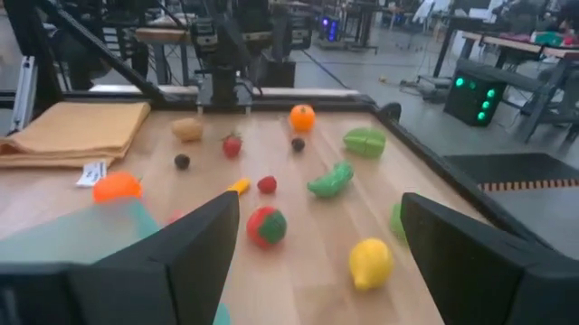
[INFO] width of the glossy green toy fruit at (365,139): 7.2 centimetres
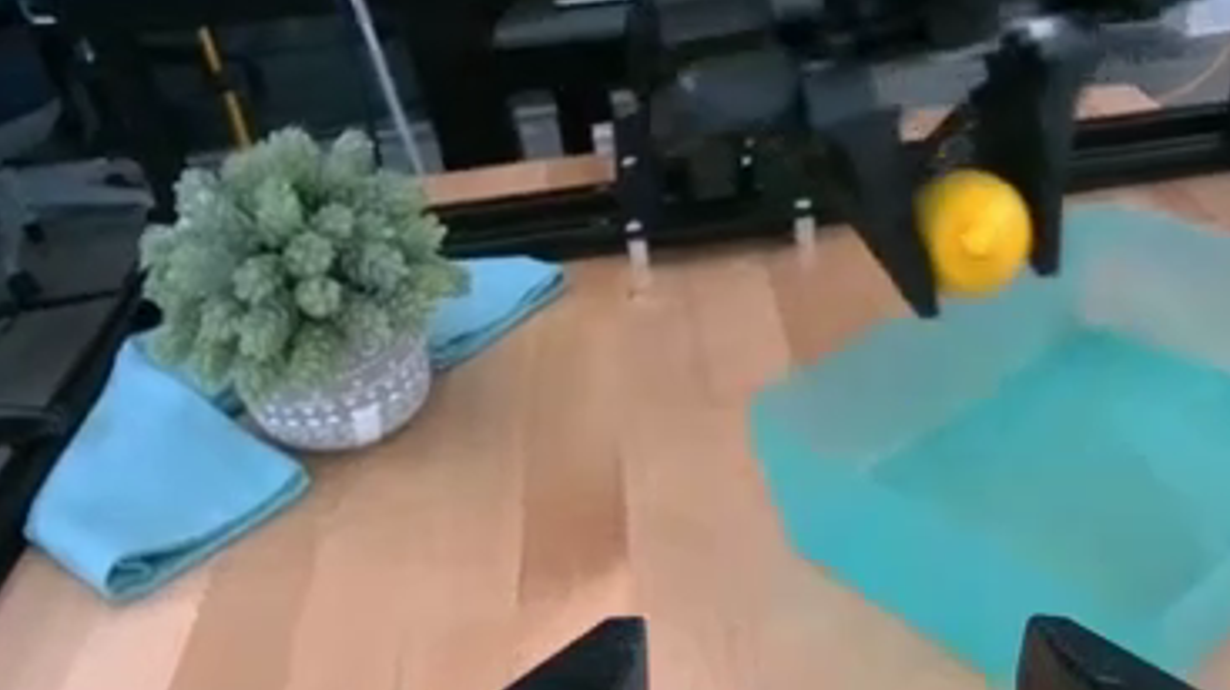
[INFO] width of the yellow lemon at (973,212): 3.4 centimetres
